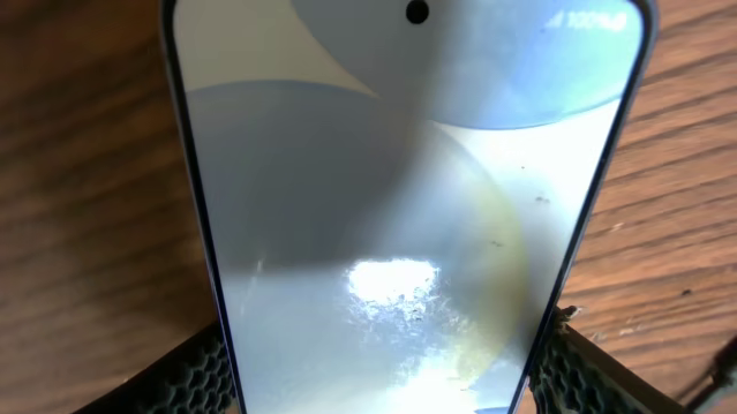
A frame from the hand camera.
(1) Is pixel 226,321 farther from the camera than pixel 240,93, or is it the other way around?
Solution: The more distant is pixel 226,321.
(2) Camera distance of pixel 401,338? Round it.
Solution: Its depth is about 3 inches.
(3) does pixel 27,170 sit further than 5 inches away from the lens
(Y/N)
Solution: N
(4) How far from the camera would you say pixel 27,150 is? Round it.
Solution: Its depth is about 3 inches.
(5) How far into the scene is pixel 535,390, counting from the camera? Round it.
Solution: 4 inches, roughly.
